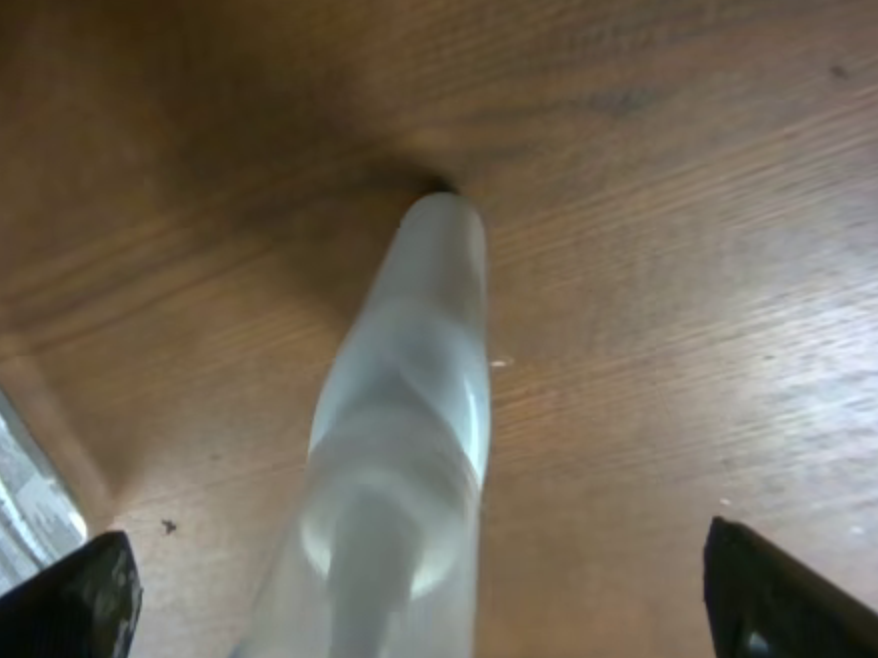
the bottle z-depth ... 7.9 centimetres
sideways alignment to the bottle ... Left 0.3 centimetres
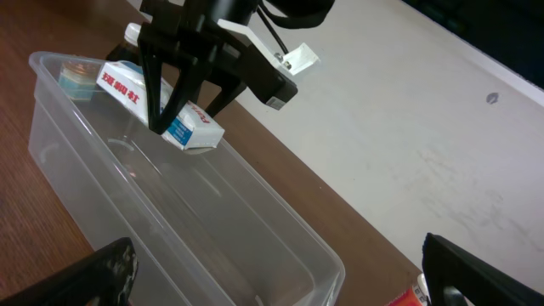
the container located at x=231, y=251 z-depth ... 31.5 centimetres
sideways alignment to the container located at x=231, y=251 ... Left 4.5 centimetres
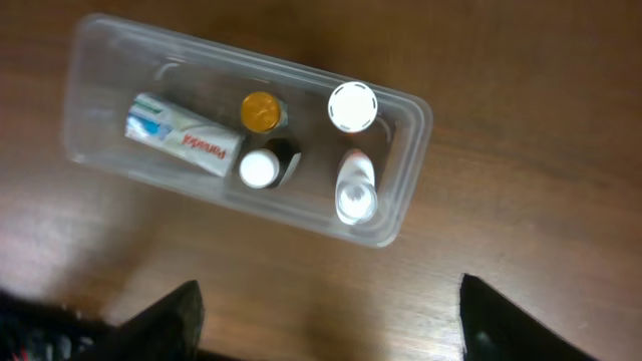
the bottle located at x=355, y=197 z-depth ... 24.0 centimetres
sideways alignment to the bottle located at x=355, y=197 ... Right 2.7 centimetres
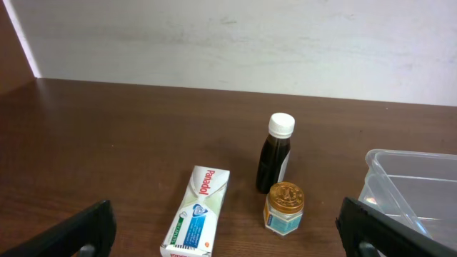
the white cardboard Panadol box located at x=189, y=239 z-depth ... 23.4 centimetres
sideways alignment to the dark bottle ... Right 5.9 centimetres
